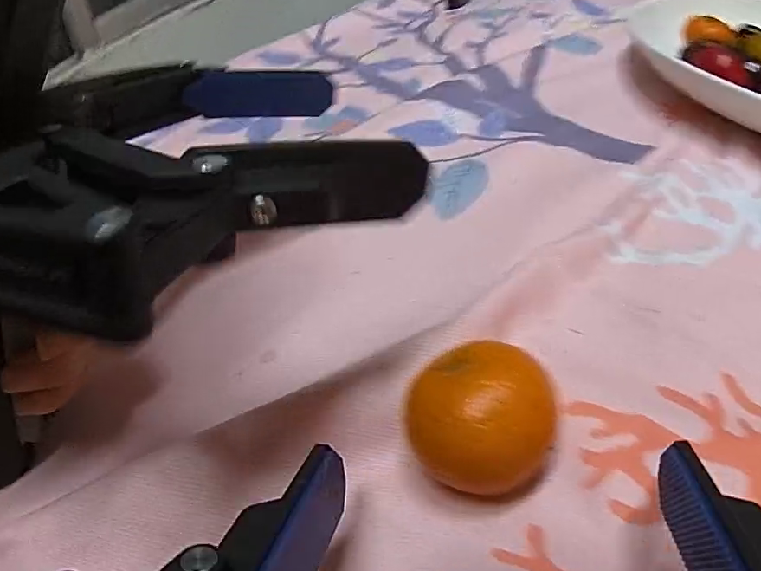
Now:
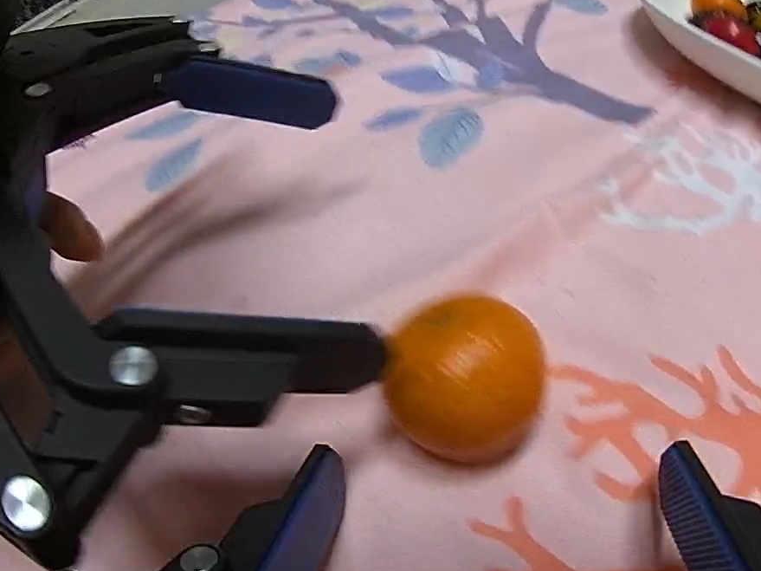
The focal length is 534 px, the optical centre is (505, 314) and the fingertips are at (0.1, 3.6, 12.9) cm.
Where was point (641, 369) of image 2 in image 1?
[650, 400]
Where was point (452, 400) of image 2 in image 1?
[470, 439]
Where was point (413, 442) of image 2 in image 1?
[436, 480]
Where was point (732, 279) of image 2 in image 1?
[734, 307]
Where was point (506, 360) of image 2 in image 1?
[519, 399]
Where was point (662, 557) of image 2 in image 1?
out of view
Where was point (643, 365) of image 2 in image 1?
[652, 396]
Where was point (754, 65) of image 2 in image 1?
[746, 94]
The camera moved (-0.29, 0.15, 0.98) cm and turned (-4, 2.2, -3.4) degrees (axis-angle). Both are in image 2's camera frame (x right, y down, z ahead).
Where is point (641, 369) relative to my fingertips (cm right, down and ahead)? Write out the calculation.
Match in image 1: (650, 400)
Lens distortion: small
Without the rotation = (650, 400) rotated by (4, -2.2, 3.4) degrees = (623, 369)
Disparity in x = 623 - 641 = -18 px
Pixels from centre = 623 - 505 = 118 px
Depth = (focal length * move right - pixels from centre * move ahead) / disparity = (534 * (-0.29) - 118 * 0.98) / (-18) = (-154.86 - 115.64) / (-18) = -270.5 / (-18) = 15.0 cm
Right of the camera ≈ 4.0 cm
Down from the camera ≈ 1.6 cm
From the fingertips = (right, down, depth) - fingertips = (4.0, 1.6, 15.0) - (0.1, 3.6, 12.9) = (3.9, -2.0, 2.1) cm
Between the fingers? no
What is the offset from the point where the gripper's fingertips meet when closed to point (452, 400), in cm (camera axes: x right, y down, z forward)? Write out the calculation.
Match in image 1: (470, 439)
Lens distortion: small
Without the rotation = (470, 439) rotated by (4, -2.2, 3.4) degrees = (444, 398)
Disparity in x = 444 - 452 = -8 px, too small to triangulate
Depth by eye ≈ 11.4 cm
Right of the camera = (x - centre x) * depth / focal length = (452 - 505) * 11.4 / 534 = -1.1 cm
Down from the camera = (y - centre y) * depth / focal length = (400 - 314) * 11.4 / 534 = 1.8 cm
From the fingertips = (right, down, depth) - fingertips = (-1.1, 1.8, 11.4) - (0.1, 3.6, 12.9) = (-1.2, -1.8, -1.5) cm
Between the fingers? no
